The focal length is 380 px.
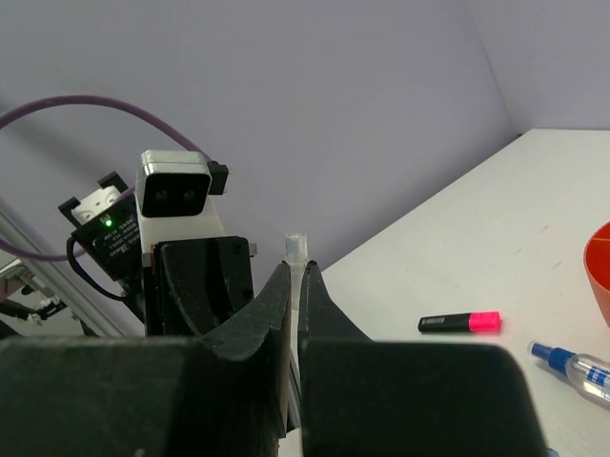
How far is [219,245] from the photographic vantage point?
0.817 feet

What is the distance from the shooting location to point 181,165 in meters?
0.24

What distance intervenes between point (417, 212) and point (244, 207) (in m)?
0.37

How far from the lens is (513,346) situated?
1.384ft

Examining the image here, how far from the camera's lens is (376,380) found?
0.103ft

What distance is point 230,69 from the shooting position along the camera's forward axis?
70.9 cm

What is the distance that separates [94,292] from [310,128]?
54.8 cm

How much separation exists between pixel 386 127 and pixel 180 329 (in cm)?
69.6

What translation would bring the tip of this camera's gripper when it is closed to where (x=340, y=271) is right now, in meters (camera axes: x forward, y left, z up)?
(0.629, -0.062, -0.076)

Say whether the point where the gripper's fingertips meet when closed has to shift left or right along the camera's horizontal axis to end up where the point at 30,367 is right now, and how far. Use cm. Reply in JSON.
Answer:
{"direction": "left", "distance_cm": 1.9}

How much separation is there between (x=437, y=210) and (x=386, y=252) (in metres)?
0.14

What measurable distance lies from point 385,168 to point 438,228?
0.659ft

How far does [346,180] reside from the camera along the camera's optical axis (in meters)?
0.83

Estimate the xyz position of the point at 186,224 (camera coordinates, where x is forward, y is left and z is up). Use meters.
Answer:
(0.256, 0.087, 0.001)

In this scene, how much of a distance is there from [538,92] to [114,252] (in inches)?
33.26

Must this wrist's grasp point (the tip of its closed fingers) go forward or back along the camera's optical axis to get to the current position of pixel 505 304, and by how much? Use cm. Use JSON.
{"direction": "forward", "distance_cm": 32.9}

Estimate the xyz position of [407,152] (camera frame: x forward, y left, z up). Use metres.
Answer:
(0.849, -0.214, 0.166)

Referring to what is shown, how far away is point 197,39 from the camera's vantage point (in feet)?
2.23

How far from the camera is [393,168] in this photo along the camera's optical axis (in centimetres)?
85.0

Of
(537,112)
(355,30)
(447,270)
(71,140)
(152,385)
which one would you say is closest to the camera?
(152,385)

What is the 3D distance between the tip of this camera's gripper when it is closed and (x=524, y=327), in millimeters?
395

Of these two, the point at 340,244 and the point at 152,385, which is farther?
the point at 340,244

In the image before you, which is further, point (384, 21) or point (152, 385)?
point (384, 21)

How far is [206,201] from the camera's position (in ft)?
0.87

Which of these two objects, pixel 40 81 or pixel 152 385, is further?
pixel 40 81

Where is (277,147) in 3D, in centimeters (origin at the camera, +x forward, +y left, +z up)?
(77.2, 7.3, 16.3)

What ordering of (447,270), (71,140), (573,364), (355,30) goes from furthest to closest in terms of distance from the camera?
(355,30), (71,140), (447,270), (573,364)
